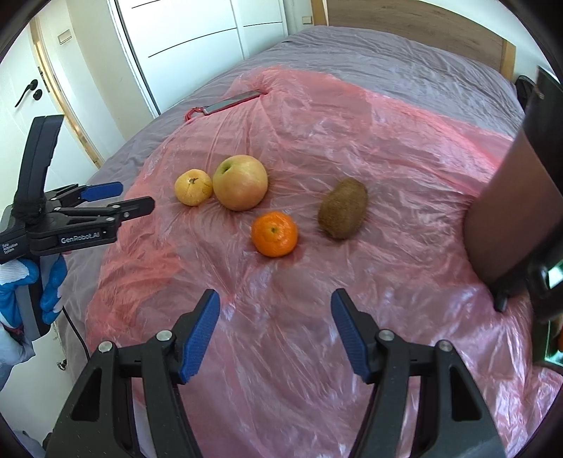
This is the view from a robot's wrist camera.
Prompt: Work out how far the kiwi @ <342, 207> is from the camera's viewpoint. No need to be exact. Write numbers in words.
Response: Twenty centimetres.

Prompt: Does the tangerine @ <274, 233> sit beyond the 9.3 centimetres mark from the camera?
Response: Yes.

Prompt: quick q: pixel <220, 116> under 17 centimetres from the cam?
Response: No.

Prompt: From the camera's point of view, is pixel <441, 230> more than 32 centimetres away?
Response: No.

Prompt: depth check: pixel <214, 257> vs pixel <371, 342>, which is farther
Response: Pixel <214, 257>.

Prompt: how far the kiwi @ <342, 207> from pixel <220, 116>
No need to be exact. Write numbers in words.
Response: Thirty-four centimetres.

